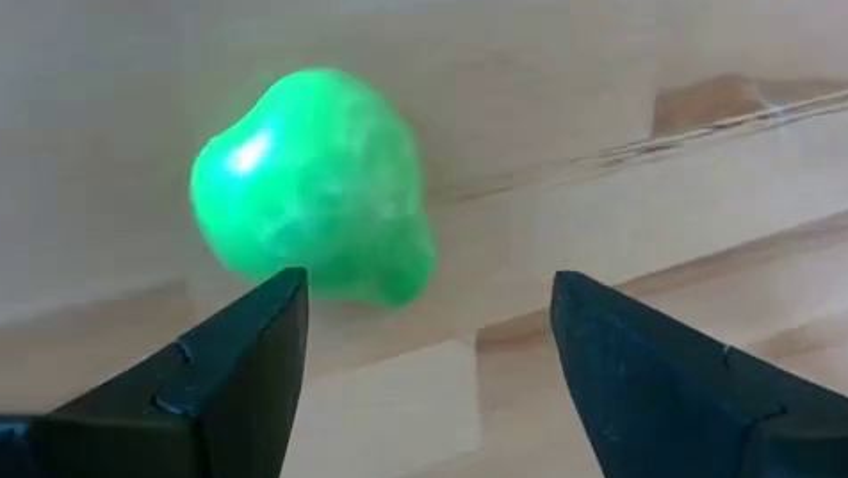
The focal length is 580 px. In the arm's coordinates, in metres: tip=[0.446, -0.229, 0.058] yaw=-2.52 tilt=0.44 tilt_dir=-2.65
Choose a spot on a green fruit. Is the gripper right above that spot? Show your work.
Green fruit: pixel (305, 186)
Spot straight below the gripper: (392, 263)
Offset right in the picture ≈ -0.018 m
Offset up in the picture ≈ 0.021 m
Picture right, in the arm's axes = (cos(yaw), sin(yaw)) = (cos(-2.52), sin(-2.52)) = (-0.813, -0.582)
Picture up, in the arm's axes = (-sin(yaw), cos(yaw)) = (0.582, -0.813)
Move = offset right × picture right + offset up × picture up = -0.018 × (-0.813, -0.582) + 0.021 × (0.582, -0.813) = (0.027, -0.007) m
Target = tip + move = (0.446, -0.229) + (0.027, -0.007) = (0.473, -0.236) m
Distance to move = √(0.027² + (-0.007)²) = 0.028 m
Lined up (within 0.02 m)? 0.028 ≥ 0.02, so no
